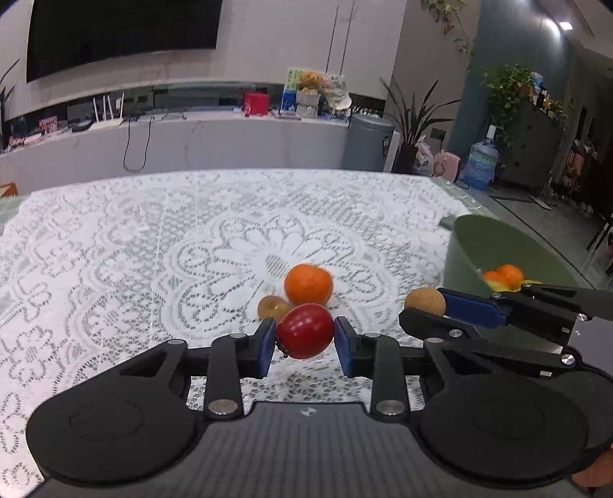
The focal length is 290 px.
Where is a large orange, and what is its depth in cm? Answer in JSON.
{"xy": [307, 282], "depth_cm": 24.5}
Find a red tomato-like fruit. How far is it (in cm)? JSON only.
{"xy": [305, 331], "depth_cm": 14.1}
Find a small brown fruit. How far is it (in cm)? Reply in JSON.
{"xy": [428, 300], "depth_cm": 17.2}
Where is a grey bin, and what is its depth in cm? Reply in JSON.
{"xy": [369, 135], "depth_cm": 142.2}
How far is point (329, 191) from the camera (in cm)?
48.8
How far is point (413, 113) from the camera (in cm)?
175.5
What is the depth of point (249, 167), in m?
1.549
